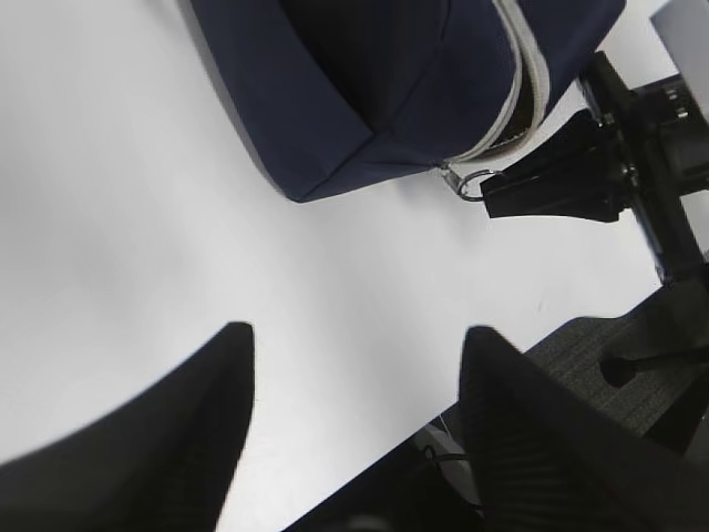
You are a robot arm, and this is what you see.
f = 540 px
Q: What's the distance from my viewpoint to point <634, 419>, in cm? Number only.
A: 137.6
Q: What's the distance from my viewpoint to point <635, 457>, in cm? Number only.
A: 7.1
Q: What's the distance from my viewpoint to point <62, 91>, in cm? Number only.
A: 33.3
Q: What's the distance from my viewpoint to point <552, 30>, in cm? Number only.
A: 24.5
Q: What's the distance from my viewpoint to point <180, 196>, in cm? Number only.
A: 34.8
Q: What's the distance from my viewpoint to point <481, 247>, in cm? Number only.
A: 41.7
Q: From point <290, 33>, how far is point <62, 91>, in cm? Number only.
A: 16.1
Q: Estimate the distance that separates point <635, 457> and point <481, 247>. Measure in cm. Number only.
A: 35.2
